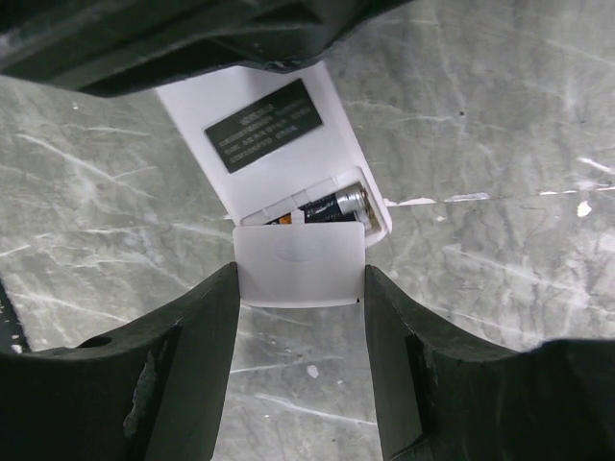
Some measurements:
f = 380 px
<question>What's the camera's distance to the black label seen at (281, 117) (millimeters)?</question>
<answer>125 mm.</answer>
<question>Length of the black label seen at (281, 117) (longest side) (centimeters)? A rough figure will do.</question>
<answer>4 cm.</answer>
